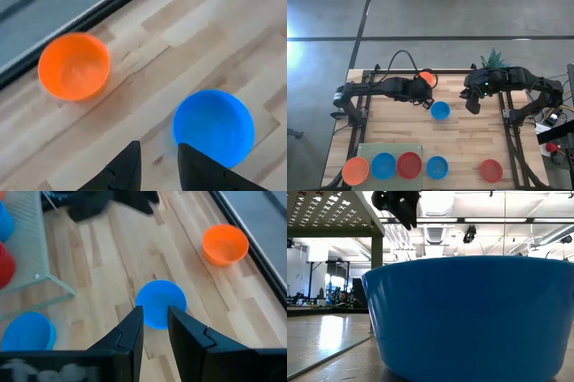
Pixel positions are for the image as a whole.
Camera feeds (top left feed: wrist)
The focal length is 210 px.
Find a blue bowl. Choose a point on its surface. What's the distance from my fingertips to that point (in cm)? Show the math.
Where the fingertips would meet: pixel (161, 151), depth ≈ 11.0 cm
Blue bowl: pixel (214, 126), depth ≈ 35.4 cm
Ahead = object depth − fingertip depth = 35.4 − 11.0 = 24.4 cm
Right of the fingertips ≈ 11.1 cm
Down from the fingertips ≈ 0.0 cm
Total distance = √(ahead² + right² + down²) = √(24.4² + 11.1² + 0.0²) = 26.8 cm
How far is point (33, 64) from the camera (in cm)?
38.6
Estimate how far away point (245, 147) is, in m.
0.31
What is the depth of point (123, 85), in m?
0.38
